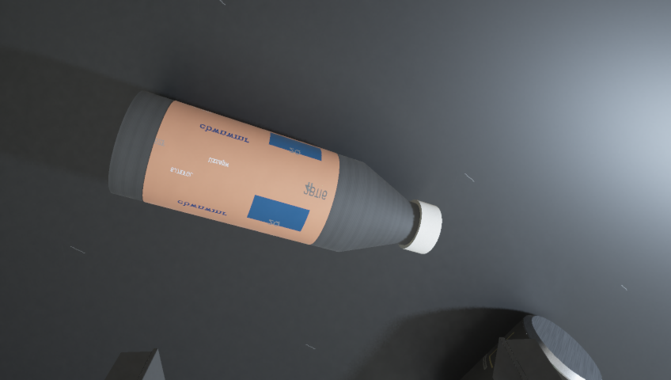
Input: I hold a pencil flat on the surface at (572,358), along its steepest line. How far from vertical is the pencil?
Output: 0 deg
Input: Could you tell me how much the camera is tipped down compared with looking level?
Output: 60 deg
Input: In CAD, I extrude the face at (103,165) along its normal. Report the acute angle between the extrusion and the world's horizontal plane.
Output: 90 deg
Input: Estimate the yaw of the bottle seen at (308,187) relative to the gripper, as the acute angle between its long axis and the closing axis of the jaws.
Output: 22 deg
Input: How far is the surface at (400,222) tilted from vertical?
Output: 56 deg
